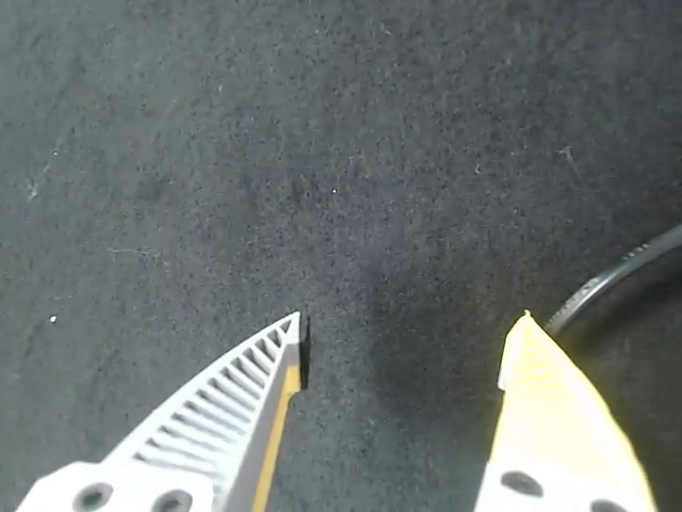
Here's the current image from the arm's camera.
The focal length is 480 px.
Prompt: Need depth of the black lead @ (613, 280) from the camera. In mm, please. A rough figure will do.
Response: about 126 millimeters

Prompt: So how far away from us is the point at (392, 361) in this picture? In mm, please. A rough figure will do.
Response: about 140 millimeters

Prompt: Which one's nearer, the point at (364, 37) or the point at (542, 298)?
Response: the point at (542, 298)

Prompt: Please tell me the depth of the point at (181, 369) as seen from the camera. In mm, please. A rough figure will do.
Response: about 159 millimeters

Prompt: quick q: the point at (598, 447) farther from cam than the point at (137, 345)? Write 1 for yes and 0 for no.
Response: 0

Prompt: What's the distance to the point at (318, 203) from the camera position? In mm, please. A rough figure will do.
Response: about 152 millimeters

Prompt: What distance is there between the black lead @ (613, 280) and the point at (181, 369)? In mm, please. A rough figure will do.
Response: about 130 millimeters

